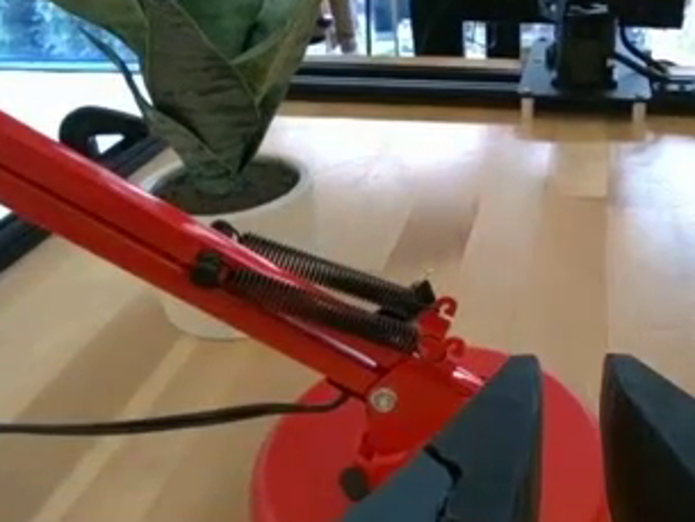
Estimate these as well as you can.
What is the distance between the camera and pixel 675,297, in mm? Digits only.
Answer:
409
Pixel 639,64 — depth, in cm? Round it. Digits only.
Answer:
69
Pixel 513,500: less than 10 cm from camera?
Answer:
yes
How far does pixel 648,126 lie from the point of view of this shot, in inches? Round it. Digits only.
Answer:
26
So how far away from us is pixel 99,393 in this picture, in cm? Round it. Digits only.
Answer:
40
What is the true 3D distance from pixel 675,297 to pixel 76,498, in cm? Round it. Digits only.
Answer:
32
